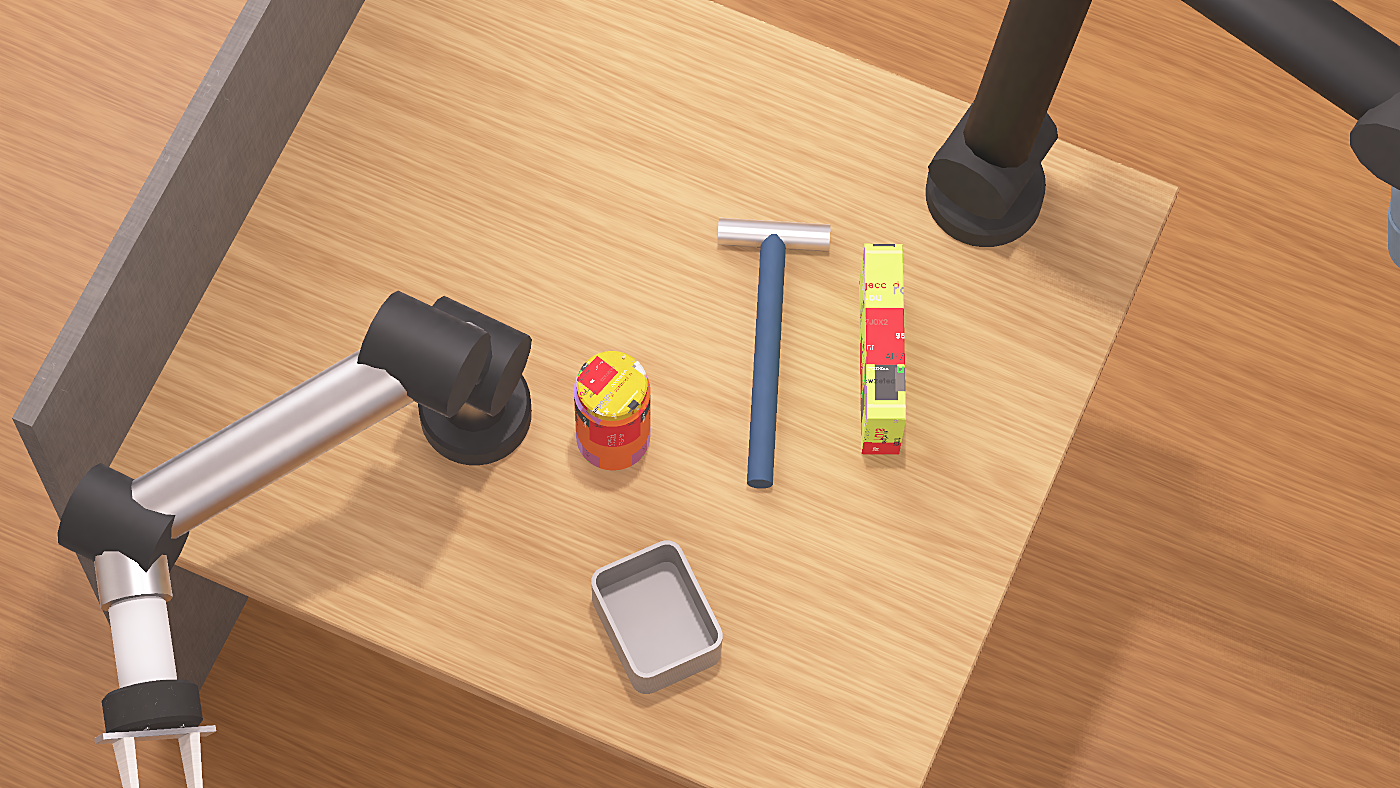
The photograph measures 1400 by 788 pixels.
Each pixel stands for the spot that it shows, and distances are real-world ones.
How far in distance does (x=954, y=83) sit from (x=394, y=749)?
1.09m

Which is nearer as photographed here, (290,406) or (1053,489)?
(290,406)

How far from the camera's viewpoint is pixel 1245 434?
400.1 cm

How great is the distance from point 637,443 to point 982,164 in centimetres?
42.3

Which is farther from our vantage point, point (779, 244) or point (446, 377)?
point (779, 244)

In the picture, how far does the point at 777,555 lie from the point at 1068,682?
0.81 meters

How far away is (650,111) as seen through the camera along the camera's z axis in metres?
3.35

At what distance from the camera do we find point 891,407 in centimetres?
313.3

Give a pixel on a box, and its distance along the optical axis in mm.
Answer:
[882,349], 3155 mm

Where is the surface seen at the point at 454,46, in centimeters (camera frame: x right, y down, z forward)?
(-24.9, -35.2, 337.6)

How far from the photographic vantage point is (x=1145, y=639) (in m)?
3.90

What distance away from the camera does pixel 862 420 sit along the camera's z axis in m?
3.20

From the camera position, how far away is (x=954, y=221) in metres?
3.27

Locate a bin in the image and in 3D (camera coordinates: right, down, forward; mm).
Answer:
[656, 617], at (-41, 211, 3146)

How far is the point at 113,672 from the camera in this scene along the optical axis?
3866 millimetres

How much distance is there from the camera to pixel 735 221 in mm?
3279

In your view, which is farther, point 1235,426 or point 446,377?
point 1235,426

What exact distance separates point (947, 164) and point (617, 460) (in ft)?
1.39

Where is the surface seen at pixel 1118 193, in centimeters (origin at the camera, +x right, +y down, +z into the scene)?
(41.7, -20.0, 332.5)
